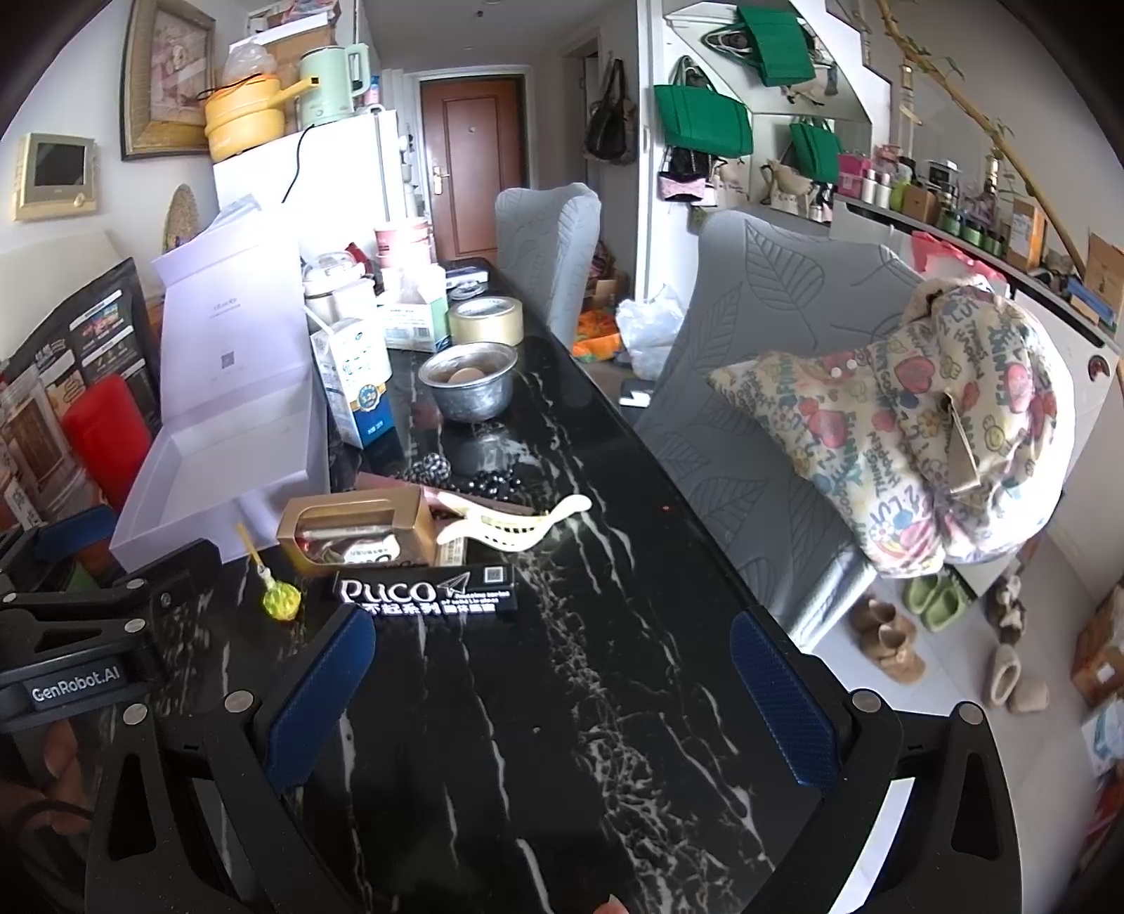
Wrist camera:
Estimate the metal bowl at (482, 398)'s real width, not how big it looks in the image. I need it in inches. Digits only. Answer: 3.4
